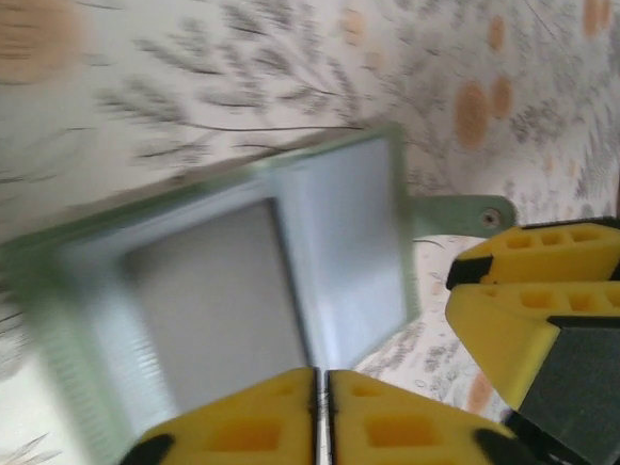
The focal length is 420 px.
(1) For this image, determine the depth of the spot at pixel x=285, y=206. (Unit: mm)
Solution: about 153 mm
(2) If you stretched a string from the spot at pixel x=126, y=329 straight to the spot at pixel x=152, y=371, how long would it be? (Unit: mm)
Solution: about 17 mm
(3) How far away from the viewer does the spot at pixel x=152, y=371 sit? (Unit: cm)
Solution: about 12.6 cm
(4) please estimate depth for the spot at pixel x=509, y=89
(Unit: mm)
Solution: about 270 mm
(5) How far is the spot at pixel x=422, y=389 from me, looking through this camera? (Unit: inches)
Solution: about 9.8 in
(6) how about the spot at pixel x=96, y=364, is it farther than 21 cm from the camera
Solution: no
